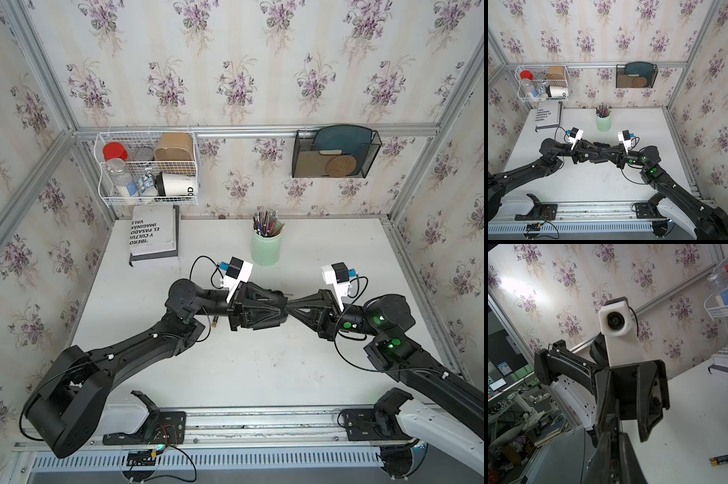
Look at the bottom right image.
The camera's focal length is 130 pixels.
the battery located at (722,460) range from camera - 31.4 cm
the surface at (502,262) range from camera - 61.4 cm
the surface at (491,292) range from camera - 64.6 cm
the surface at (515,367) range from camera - 84.6 cm
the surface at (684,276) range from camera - 63.4 cm
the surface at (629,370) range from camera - 16.3 cm
